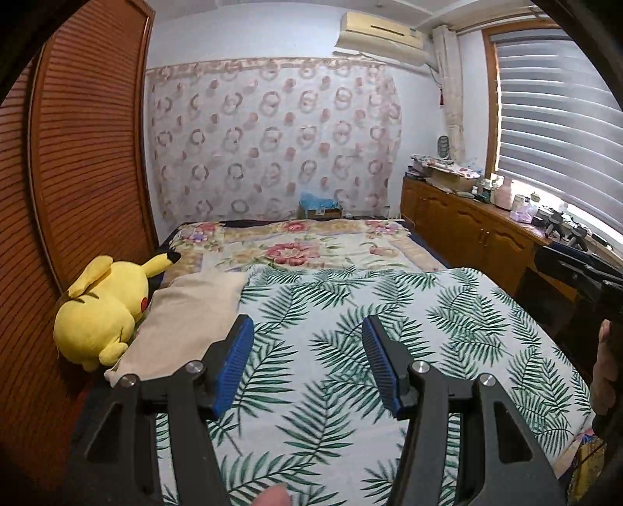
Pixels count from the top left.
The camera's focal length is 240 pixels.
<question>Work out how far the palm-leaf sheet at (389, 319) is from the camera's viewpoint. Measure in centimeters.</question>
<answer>It's 35.8 centimeters away.</answer>
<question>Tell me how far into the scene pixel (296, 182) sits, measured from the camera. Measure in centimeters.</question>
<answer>Approximately 202.0 centimeters.</answer>
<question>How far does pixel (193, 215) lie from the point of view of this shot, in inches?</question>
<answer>Roughly 77.1 inches from the viewpoint.</answer>
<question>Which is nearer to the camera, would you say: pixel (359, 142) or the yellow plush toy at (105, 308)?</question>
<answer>Looks like the yellow plush toy at (105, 308).</answer>
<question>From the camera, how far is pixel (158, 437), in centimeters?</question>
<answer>About 16.6 centimeters.</answer>
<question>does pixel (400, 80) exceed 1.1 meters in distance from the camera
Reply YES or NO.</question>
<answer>YES</answer>
